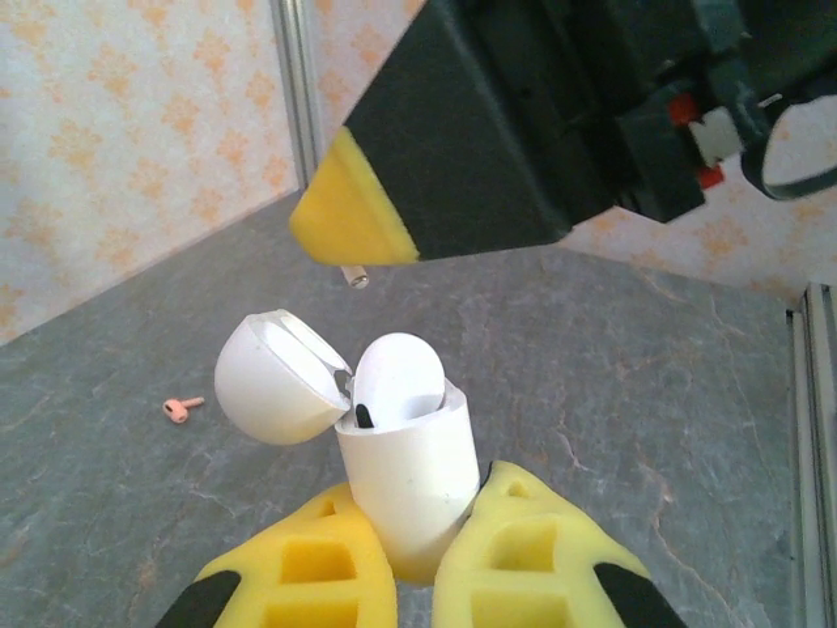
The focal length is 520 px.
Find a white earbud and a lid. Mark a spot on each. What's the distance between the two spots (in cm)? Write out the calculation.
White earbud: at (399, 376), depth ≈ 7.8 cm
Lid: at (280, 378), depth ≈ 7.0 cm
Offset in the image plane ≈ 1.6 cm
Depth offset = 7.8 - 7.0 = 0.8 cm
Total distance = √(offset in the image plane² + depth offset²) = √(1.6² + 0.8²) = 1.8 cm
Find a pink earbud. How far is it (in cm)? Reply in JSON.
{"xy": [175, 408], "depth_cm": 43.4}
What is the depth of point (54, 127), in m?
0.536
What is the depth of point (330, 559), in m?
0.069
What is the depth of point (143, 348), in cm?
52.2
